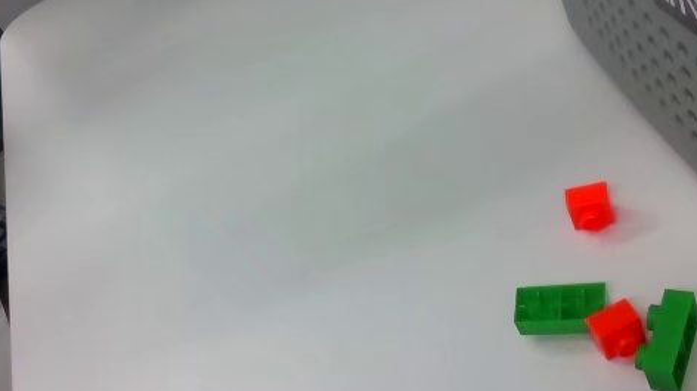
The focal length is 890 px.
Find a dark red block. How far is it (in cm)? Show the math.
Location: (588, 201)
Edges: (584, 186), (595, 230)
Span in pixels = √((595 − 584)² + (230 − 186)²) = 45 px
Actual span ≈ 1.8 cm
Depth = focal length × actual span / span in pixels = 890 × 1.8 / 45 = 35.6 cm
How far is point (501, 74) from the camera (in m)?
0.43
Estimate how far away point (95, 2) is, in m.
0.68
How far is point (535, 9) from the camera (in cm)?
45.3
